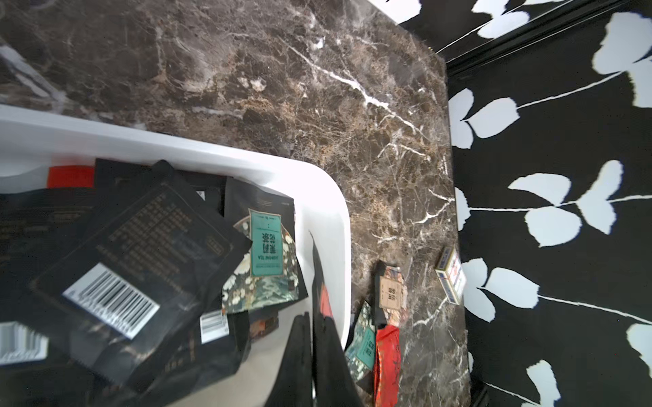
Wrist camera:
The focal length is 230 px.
Less than 15 in from the camera: is that where the spot at pixel [294, 303] is? Answer yes or no.
=> Yes
What's the range from the camera to the spot at pixel [196, 393]? Roughly is fine.
=> 5 in
i need the depth for the spot at pixel [355, 148]
Roughly is fine.
=> 12 in
What depth does the camera see the spot at pixel [516, 81] at? Roughly is fine.
=> 19 in
